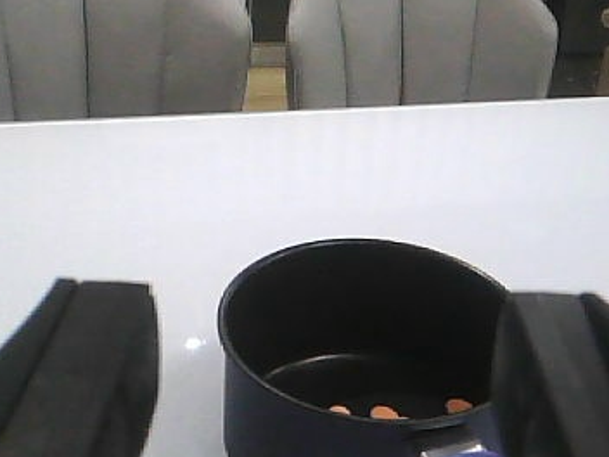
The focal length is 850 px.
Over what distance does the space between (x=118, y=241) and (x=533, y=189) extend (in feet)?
1.297

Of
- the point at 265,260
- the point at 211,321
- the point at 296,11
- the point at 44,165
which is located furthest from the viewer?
the point at 296,11

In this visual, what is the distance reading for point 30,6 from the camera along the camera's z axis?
1.267 metres

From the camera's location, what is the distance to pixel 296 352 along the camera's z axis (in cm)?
54.4

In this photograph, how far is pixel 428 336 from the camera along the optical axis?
0.523 metres

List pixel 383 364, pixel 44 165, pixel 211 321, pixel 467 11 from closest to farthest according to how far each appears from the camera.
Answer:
pixel 383 364 → pixel 211 321 → pixel 44 165 → pixel 467 11

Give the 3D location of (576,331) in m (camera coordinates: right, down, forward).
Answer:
(0.031, 0.012, 0.099)

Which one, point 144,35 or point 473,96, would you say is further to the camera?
point 473,96

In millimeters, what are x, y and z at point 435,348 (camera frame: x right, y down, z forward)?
(79, 72, 523)

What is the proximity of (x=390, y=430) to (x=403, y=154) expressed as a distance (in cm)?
52.3

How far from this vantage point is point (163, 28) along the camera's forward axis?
1.316 metres

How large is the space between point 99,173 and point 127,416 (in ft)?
2.380

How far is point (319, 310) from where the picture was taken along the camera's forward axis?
537 millimetres

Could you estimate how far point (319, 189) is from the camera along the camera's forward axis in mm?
792

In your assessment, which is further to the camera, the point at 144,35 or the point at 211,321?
the point at 144,35

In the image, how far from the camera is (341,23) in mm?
1365

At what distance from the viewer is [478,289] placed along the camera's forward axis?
1.599 feet

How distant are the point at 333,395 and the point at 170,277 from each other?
0.576ft

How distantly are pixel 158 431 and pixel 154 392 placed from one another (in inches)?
15.89

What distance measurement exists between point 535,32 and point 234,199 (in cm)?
81.5

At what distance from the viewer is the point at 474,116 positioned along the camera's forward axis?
0.988 meters

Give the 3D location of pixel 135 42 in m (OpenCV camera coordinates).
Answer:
(-0.266, -0.293, 1.325)
